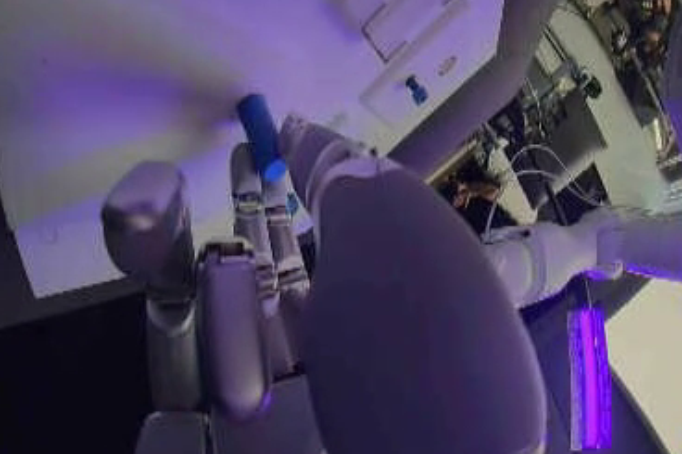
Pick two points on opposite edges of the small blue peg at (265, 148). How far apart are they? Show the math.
Actual size ≈ 4.2 cm
Opposite edges: (248, 95), (276, 181)
Size in the image = √((276 − 248)² + (181 − 95)²) = 90 px
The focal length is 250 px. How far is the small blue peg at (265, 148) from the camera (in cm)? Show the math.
Distance = focal length × actual size ÷ size in the image = 250 × 4.2 ÷ 90 = 11.7 cm
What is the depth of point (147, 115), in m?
0.095
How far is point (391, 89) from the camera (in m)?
0.203
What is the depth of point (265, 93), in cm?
13.6
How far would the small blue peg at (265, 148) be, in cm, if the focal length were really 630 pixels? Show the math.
Distance = focal length × actual size ÷ size in the image = 630 × 4.2 ÷ 90 = 29.4 cm
